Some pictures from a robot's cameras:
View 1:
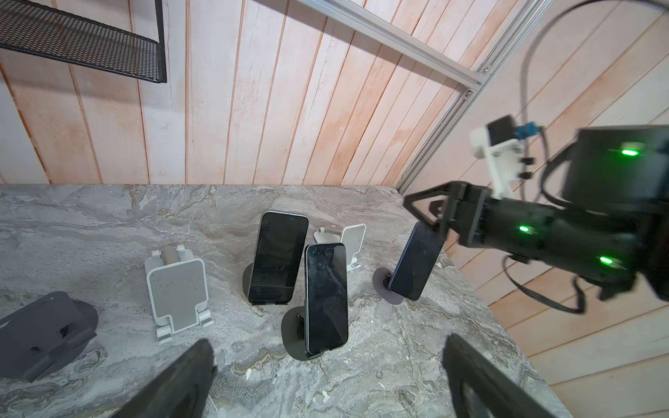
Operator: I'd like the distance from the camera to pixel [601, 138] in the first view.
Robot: 18.4cm.
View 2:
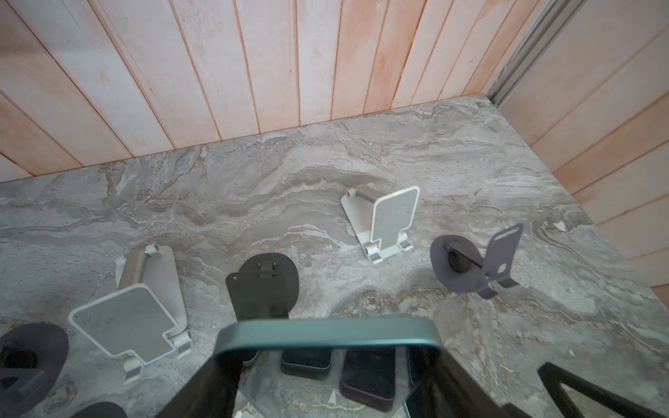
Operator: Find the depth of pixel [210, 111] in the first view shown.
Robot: 44.6cm.
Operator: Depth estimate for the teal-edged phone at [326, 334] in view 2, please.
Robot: 6.9cm.
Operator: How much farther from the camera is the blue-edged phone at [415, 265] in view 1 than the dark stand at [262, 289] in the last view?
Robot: 24.1cm.
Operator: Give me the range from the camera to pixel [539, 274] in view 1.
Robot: 59.8cm.
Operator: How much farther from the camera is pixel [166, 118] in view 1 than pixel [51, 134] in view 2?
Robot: 9.4cm.
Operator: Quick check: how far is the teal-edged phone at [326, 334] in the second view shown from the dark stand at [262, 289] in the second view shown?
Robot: 18.2cm.
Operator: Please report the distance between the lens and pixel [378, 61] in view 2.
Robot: 41.0cm.
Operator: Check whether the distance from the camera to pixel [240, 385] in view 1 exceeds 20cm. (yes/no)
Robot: Yes.
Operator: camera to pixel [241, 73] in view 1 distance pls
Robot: 42.7cm.
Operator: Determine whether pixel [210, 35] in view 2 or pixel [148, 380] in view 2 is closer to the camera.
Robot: Pixel [148, 380] in view 2.
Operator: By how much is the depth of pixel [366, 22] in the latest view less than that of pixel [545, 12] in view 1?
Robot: 20.7cm.
